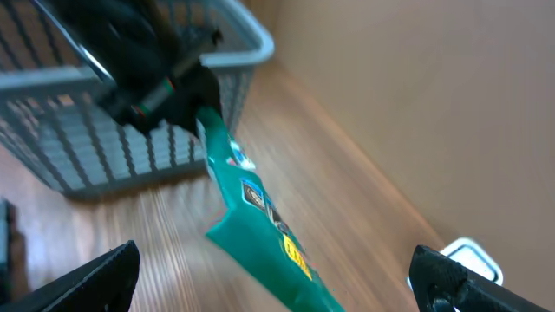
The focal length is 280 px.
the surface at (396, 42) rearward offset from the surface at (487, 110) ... 11 centimetres
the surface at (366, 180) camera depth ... 68 centimetres
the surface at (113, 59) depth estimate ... 18 centimetres
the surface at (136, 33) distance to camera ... 18 centimetres
